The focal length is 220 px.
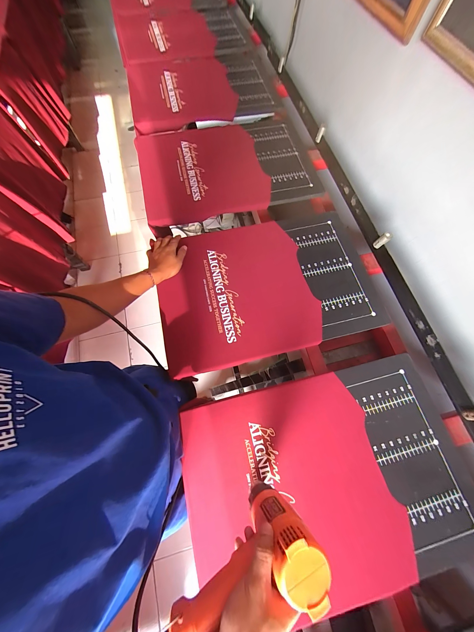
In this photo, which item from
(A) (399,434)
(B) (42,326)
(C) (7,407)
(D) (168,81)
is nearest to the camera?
(C) (7,407)

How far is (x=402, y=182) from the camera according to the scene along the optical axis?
0.648 meters

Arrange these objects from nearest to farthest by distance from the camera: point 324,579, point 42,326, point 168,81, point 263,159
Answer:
1. point 324,579
2. point 42,326
3. point 263,159
4. point 168,81

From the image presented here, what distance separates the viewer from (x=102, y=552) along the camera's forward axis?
0.222 meters

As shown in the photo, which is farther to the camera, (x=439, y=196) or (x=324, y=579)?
(x=439, y=196)

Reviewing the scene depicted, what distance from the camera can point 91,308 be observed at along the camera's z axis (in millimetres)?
418

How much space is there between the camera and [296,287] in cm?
61.6

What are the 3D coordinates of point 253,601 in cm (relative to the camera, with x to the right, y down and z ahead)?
(1.8, 30.2, 22.8)

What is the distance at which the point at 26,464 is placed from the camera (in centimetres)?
18.3

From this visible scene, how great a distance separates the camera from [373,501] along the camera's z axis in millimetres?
452

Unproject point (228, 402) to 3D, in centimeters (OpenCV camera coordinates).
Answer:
(-2.1, 20.3, 50.4)

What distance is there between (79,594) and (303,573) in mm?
225

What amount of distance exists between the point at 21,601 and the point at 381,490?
575mm

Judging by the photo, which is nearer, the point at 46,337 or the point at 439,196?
the point at 46,337

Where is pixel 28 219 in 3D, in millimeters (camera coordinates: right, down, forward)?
(-921, -426, 955)

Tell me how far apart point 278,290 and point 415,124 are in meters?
0.589

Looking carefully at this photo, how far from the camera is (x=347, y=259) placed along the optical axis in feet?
2.148

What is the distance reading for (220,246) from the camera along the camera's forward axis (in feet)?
2.108

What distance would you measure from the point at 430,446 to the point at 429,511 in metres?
0.124

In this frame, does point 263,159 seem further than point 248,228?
Yes

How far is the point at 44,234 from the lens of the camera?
3.368 ft

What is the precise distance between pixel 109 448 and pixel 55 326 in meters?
0.193

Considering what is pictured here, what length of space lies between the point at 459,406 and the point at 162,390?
0.708 metres
